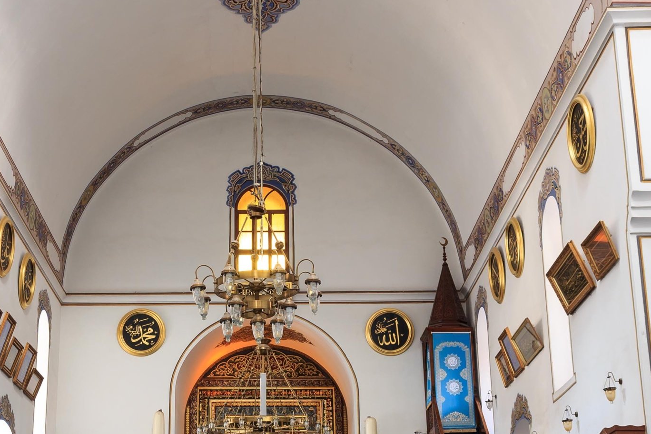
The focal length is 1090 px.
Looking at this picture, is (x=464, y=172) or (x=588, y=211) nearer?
(x=588, y=211)

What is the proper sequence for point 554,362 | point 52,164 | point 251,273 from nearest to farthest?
point 251,273 → point 554,362 → point 52,164

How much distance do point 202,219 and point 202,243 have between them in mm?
349

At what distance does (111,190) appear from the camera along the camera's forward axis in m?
15.1

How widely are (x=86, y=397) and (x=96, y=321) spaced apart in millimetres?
1063

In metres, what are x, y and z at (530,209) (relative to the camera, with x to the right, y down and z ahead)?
(2.03, -0.06, 11.04)

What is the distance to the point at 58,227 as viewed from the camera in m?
14.0

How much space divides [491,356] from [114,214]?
5.56 m

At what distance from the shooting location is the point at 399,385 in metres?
14.5

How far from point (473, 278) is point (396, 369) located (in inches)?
63.6

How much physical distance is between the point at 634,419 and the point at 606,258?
4.16ft

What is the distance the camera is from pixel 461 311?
14223 mm

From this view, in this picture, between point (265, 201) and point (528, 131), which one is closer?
point (528, 131)

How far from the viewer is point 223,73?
1434cm

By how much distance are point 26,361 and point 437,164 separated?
585 centimetres

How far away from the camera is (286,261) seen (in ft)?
48.5

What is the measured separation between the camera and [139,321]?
14.6 meters

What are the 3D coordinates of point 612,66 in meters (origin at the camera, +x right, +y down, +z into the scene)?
(2.15, -1.12, 8.51)

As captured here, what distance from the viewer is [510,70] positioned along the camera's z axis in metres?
10.9

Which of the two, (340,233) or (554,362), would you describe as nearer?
(554,362)

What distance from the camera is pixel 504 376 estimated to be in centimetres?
1238

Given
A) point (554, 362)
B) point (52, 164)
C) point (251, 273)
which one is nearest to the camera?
point (251, 273)

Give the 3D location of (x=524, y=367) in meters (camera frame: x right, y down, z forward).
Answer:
(2.07, 1.58, 11.48)
